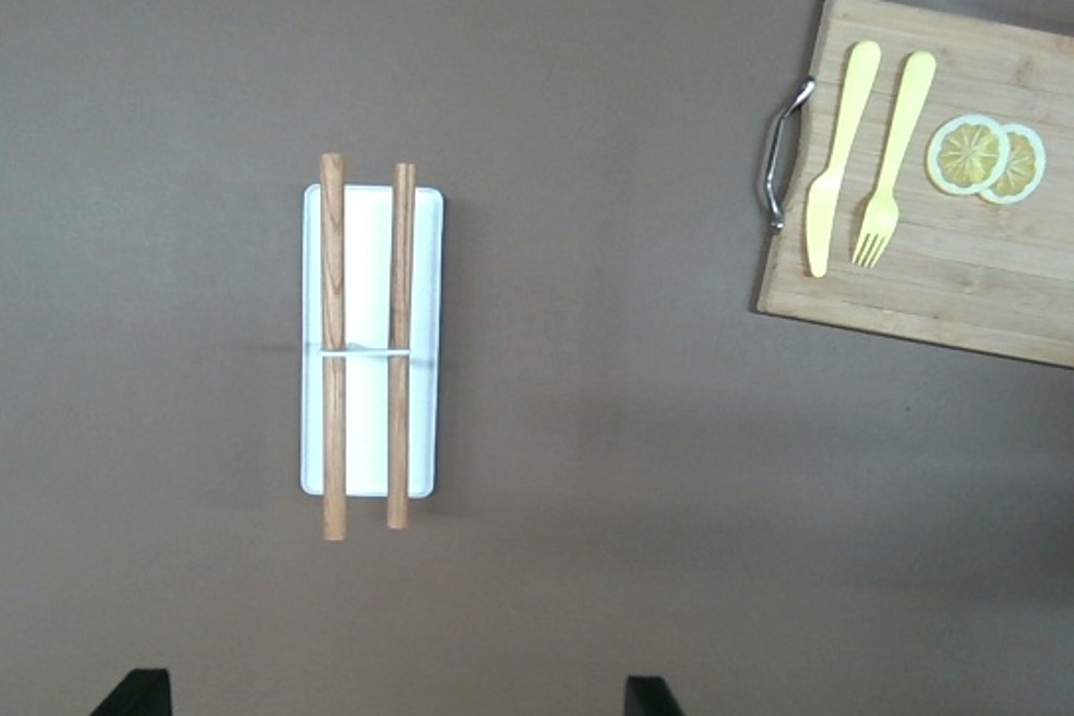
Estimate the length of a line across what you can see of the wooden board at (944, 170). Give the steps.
True size ≈ 24.4 cm
Edges: (914, 339), (973, 18)
Apparent size = sqrt((973 - 914)^2 + (339 - 18)^2) = 326 px
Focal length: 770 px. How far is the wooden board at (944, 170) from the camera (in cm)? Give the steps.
Depth = focal length * true size / apparent size = 770 * 24.4 / 326 = 57.6 cm
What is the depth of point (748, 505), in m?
0.634
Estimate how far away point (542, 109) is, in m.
0.586
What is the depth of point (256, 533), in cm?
62.7
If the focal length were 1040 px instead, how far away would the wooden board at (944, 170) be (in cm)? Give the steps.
Depth = focal length * true size / apparent size = 1040 * 24.4 / 326 = 77.8 cm
